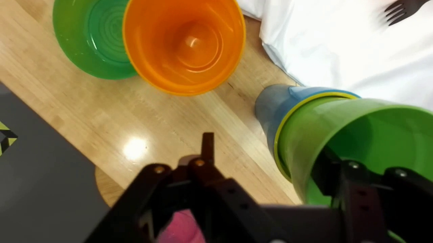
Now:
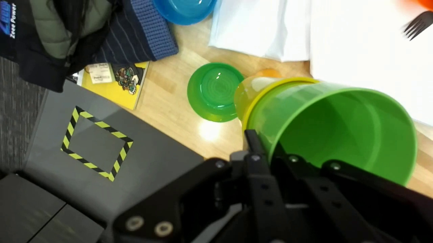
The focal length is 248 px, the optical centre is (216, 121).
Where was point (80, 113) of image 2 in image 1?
out of view
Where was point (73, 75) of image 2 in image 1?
out of view
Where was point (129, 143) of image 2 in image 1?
[10, 140]
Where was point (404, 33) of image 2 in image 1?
[382, 17]
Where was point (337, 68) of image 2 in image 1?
[295, 43]
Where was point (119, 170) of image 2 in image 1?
out of view
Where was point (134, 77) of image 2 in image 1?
out of view
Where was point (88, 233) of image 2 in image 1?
out of view
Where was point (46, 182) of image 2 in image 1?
out of view
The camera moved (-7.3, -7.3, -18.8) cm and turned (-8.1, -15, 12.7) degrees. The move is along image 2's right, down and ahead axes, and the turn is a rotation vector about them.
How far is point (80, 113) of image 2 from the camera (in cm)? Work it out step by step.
Same point in image 1: out of view, so can't triangulate
Depth ≈ 183.4 cm
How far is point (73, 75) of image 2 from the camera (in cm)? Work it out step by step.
Same point in image 1: out of view, so can't triangulate
Depth ≈ 54.6 cm
